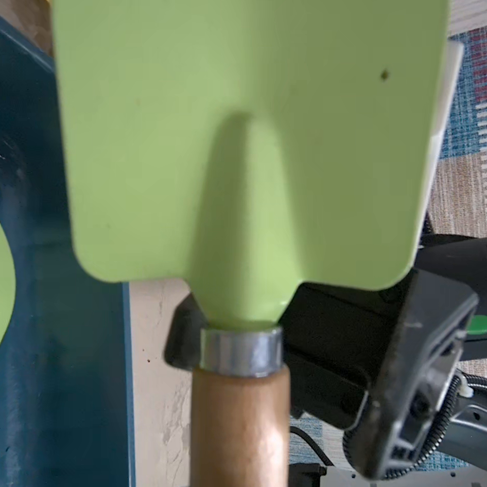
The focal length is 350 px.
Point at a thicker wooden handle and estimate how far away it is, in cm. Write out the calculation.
Pixel: (238, 471)
Edge pixels: (190, 482), (287, 483)
Span in the image = √((287 − 190)² + (483 − 482)²) = 97 px
Physical span ≈ 2.0 cm
Depth = focal length × physical span / span in the image = 350 × 2.0 / 97 = 7.2 cm
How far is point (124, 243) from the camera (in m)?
0.066
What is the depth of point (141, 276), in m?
0.069
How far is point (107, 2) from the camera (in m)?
0.054
